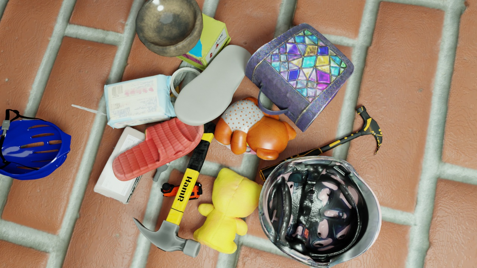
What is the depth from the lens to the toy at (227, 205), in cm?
81.6
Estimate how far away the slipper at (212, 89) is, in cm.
87.1
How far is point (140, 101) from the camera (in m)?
0.846
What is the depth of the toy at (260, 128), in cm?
83.3
